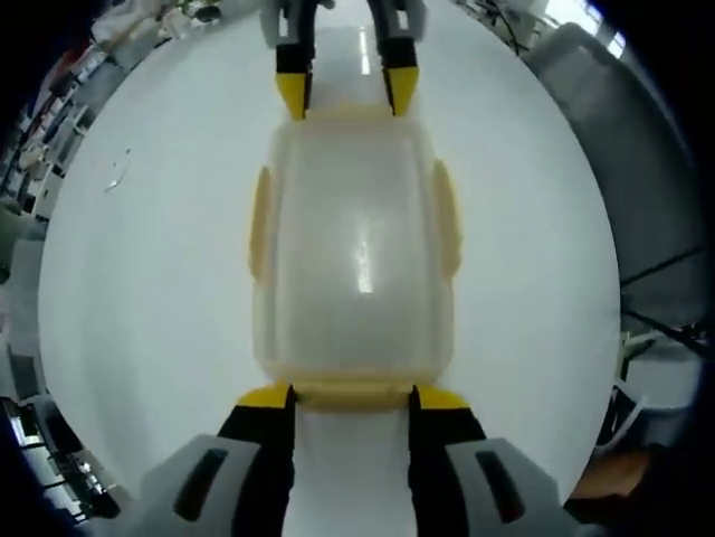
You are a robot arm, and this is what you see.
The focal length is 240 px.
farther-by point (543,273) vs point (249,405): 45 mm.
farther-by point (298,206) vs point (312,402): 26 mm.
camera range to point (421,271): 127 mm.
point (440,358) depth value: 120 mm.
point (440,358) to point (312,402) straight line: 74 mm.
